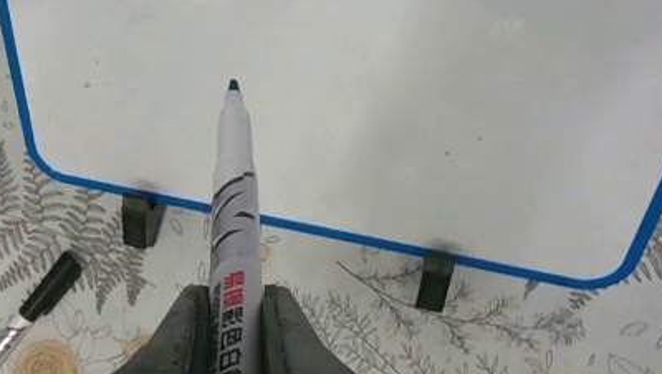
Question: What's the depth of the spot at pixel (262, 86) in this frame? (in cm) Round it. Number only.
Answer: 31

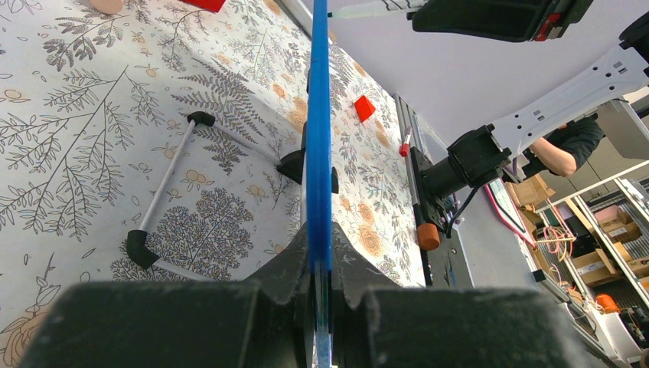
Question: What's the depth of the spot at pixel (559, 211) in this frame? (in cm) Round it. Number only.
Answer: 392

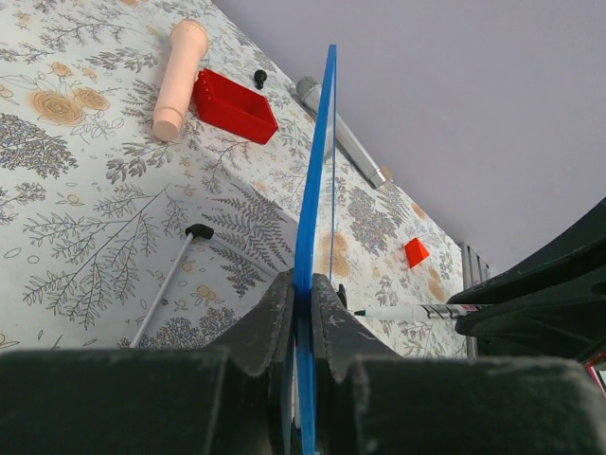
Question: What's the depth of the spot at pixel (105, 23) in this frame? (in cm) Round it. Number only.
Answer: 48

